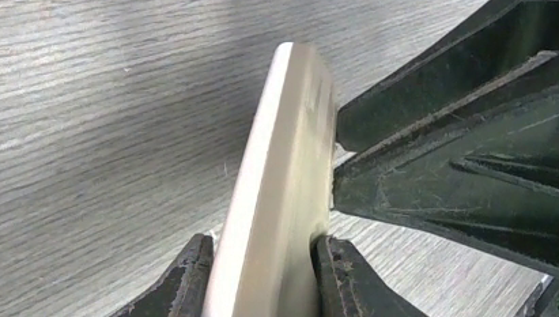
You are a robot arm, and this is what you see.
From the lens, the spot at pixel (544, 297) is about 461 millimetres away.
The range from the camera to the spot at pixel (547, 264) is 164 millimetres.
From where the picture was taken, the spot at pixel (401, 249) is about 296 millimetres away.
The distance of the spot at pixel (203, 251) from the spot at pixel (215, 165) is about 69 millimetres.
The distance from the camera to the spot at pixel (203, 251) is 133 millimetres.
